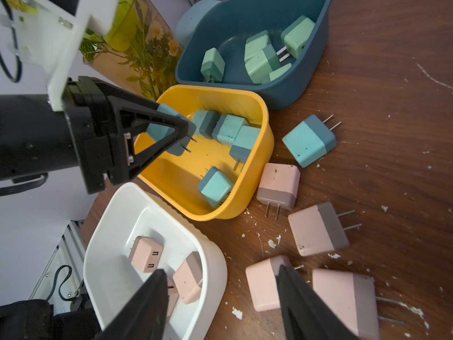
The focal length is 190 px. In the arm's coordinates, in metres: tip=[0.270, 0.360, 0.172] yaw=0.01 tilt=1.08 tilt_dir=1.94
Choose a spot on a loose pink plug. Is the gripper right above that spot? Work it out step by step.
Loose pink plug: at (261, 282)
Spot straight below the gripper: (295, 283)
Error right in the picture ≈ -0.028 m
Error up in the picture ≈ 0.000 m
Picture right, in the arm's axes = (cos(yaw), sin(yaw)) = (cos(0.01), sin(0.01)) = (1.000, 0.010)
Picture up, in the arm's axes = (-sin(yaw), cos(yaw)) = (-0.010, 1.000)
Move = error right × picture right + error up × picture up = -0.028 × (1.000, 0.010) + 0.000 × (-0.010, 1.000) = (-0.028, 0.000) m
New position = tip + move = (0.270, 0.360) + (-0.028, 0.000) = (0.242, 0.360) m
Distance to move = √((-0.028)² + 0.000²) = 0.028 m
Lined up (within 0.02 m)? 0.028 ≥ 0.02, so no
